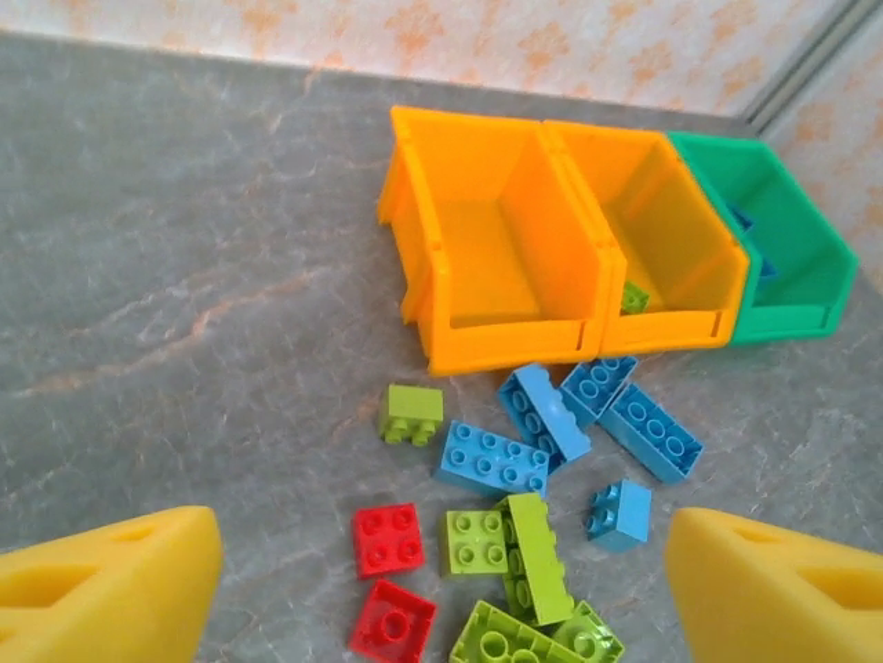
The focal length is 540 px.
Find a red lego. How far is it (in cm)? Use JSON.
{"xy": [393, 625], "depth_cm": 25.7}
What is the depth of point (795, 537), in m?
0.08
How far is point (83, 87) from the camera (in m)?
0.41
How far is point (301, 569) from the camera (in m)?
0.27
